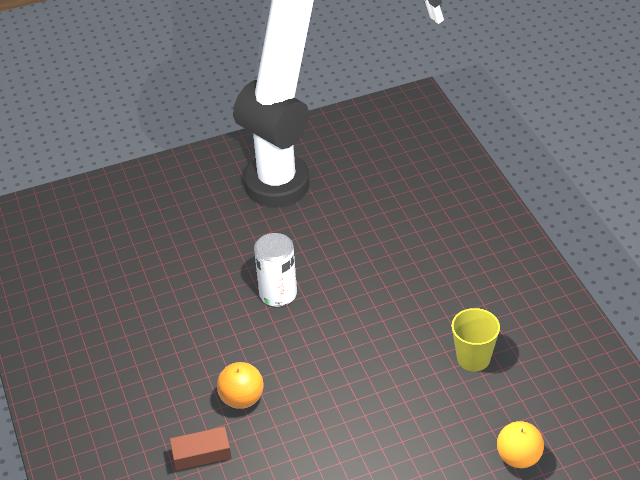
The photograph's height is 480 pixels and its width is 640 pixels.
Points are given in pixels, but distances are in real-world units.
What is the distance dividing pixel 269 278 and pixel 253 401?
0.230 meters

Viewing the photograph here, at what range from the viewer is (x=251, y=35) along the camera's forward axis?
4005 millimetres

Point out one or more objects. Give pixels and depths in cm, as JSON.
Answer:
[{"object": "can", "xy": [275, 269], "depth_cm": 216.1}, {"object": "cup", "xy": [475, 338], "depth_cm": 213.6}]

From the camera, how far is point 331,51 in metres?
3.930

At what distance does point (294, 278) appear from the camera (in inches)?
86.97

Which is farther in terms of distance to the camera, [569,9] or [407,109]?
[569,9]

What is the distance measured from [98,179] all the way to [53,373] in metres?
0.476

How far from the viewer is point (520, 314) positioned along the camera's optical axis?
219.6 cm

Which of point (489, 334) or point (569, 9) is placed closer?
point (489, 334)

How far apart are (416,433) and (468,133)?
2.395ft

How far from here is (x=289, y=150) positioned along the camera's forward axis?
7.735ft

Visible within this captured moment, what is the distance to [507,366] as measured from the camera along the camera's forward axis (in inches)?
83.39

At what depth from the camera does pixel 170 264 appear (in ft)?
7.595

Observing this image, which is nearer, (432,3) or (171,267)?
(171,267)

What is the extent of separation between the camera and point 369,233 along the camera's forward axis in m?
2.348

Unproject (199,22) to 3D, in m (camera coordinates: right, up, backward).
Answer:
(-0.380, 0.685, -4.065)

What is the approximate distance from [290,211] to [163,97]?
1.514 meters

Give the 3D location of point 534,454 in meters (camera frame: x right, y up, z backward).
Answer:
(0.322, -0.322, -1.939)
